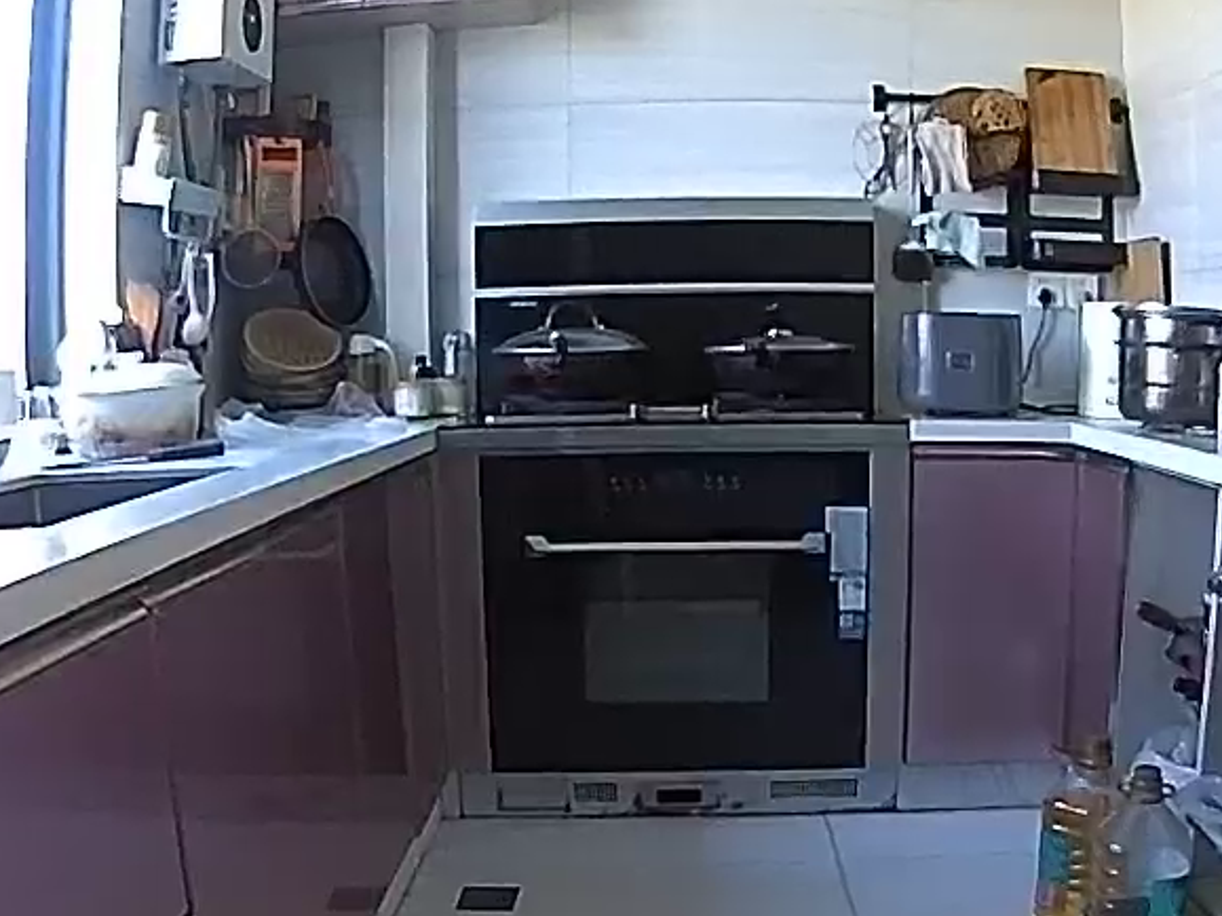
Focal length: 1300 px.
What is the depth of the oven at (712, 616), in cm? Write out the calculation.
Real size ≈ 87.8 cm
Endpoints: (450, 619), (901, 614)
Apparent size = √((901 − 450)² + (619 − 614)²) = 451 px
Distance = focal length × real size ÷ apparent size = 1300 × 87.8 ÷ 451 = 253.1 cm
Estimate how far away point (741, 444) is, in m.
2.452
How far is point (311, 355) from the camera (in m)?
2.709
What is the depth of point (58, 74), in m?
2.042
